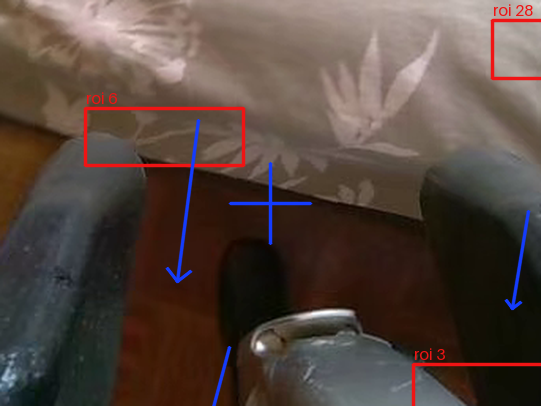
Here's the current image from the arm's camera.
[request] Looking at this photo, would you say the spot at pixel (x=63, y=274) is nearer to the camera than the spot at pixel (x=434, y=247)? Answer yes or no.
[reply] Yes.
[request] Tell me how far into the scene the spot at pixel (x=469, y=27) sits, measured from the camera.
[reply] 26.8cm.
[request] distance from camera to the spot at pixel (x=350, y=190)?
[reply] 34.6cm.
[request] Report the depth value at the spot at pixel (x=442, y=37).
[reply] 26.9cm.
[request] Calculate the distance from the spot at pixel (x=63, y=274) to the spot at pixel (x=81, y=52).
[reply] 24.3cm.
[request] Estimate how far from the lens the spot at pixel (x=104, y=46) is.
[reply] 28.0cm.
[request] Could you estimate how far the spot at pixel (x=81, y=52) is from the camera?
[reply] 28.5cm.
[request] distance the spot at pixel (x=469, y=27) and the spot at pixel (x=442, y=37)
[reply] 1.2cm.
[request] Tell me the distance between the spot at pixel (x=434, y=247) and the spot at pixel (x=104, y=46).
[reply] 21.6cm.
